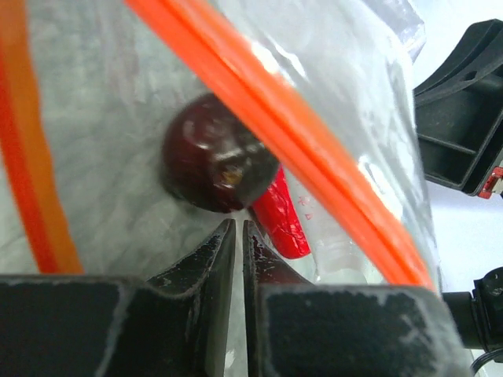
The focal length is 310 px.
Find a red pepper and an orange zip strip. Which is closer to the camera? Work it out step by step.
Red pepper: at (275, 211), depth ≈ 17.0 cm
Orange zip strip: at (25, 149), depth ≈ 9.8 cm
Depths: 9.8 < 17.0
Closer: orange zip strip
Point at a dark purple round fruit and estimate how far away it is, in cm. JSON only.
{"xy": [218, 168], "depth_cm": 11.7}
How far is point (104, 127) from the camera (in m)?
0.122
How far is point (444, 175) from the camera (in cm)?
18.8
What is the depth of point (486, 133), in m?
0.173
